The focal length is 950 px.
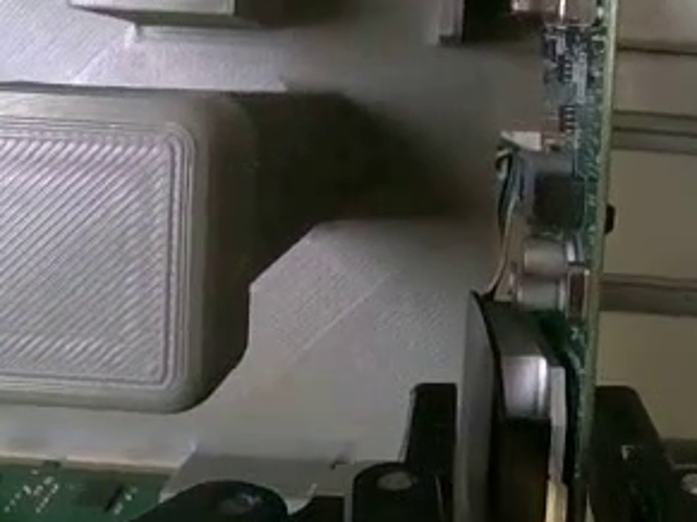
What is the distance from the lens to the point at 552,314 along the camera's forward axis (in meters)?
0.150

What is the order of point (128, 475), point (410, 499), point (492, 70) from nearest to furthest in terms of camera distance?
point (410, 499) < point (492, 70) < point (128, 475)

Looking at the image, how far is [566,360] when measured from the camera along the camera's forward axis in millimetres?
143

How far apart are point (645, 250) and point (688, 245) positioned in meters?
0.011

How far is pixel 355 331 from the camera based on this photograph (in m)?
0.230

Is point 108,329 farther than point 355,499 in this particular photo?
No

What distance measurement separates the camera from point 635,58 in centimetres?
21.7

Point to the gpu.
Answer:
[564,142]

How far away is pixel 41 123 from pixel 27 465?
0.589ft

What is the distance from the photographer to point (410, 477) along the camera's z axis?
4.43 inches

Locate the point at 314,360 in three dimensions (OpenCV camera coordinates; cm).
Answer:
(-0.7, 2.3, 23.2)

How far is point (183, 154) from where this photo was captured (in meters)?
0.084

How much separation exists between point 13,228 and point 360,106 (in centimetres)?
14.3

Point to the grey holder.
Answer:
(331, 283)

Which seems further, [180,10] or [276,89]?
[276,89]

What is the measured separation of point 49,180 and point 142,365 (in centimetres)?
1.8

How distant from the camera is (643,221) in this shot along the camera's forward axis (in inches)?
8.80

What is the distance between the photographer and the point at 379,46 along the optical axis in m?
0.218

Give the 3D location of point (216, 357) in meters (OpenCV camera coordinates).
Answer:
(-0.012, 0.009, 0.090)
